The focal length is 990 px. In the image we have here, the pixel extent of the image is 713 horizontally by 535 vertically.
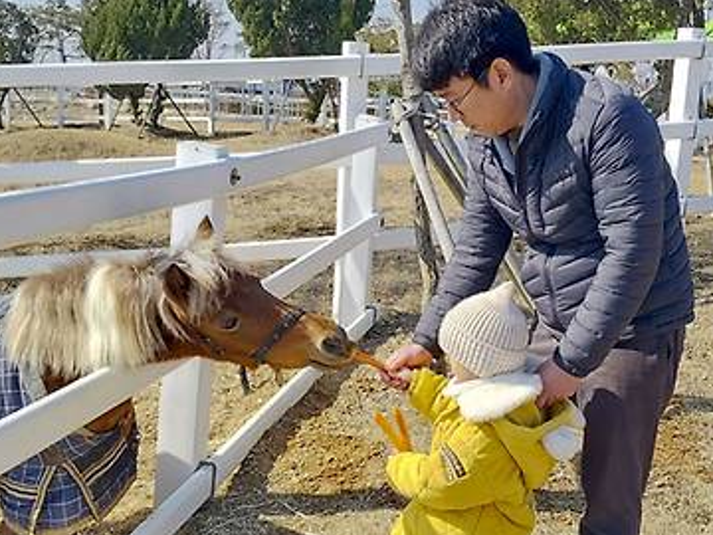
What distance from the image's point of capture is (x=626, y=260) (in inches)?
78.8

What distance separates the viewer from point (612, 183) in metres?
2.02

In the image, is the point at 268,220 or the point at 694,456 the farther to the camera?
the point at 268,220

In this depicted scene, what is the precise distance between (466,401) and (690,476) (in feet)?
6.77

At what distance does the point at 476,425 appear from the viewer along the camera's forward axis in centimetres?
200

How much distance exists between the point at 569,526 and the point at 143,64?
333cm

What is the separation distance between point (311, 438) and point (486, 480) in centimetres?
193

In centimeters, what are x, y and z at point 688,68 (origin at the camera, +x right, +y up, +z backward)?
(223, 134, -660)

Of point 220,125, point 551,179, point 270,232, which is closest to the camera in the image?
point 551,179

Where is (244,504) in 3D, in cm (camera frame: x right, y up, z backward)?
(-37, -80, -330)

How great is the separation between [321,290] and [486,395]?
421 centimetres

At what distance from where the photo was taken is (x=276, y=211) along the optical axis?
8950 mm

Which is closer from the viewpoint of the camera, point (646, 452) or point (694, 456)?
point (646, 452)

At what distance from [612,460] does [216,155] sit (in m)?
1.42

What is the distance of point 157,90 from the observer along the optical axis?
23.2 m

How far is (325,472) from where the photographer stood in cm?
358

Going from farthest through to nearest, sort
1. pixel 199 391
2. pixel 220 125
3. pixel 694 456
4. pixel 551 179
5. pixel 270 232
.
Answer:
pixel 220 125 > pixel 270 232 > pixel 694 456 > pixel 199 391 > pixel 551 179

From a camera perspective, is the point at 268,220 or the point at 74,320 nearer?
the point at 74,320

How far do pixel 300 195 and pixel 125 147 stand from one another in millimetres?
7404

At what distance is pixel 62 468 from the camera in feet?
7.94

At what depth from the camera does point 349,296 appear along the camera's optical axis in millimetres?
5013

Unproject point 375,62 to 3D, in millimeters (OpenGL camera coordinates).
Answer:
(101, 1082, -5238)

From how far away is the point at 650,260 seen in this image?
6.62ft
